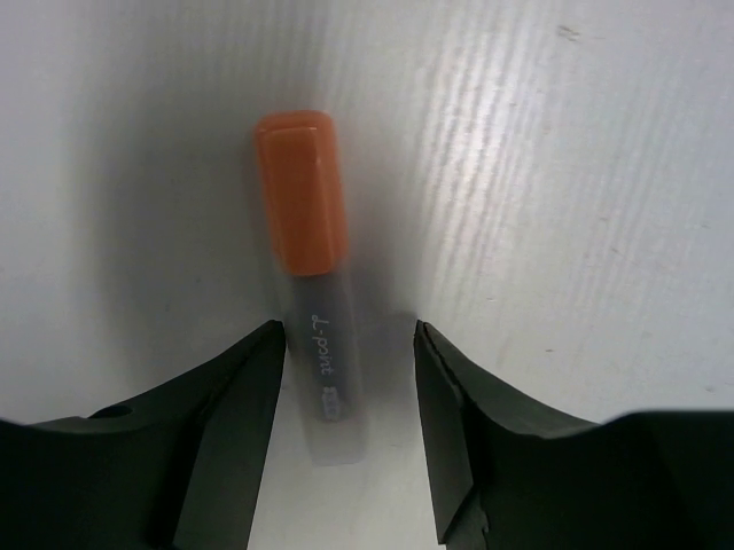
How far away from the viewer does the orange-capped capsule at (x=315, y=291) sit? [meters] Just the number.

0.141

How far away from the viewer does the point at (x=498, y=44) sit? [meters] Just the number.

0.128

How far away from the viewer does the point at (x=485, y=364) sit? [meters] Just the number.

0.161

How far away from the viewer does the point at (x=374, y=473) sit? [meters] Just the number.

0.175

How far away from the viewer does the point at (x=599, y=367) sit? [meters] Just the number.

0.163

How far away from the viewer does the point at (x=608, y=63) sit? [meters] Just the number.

0.130

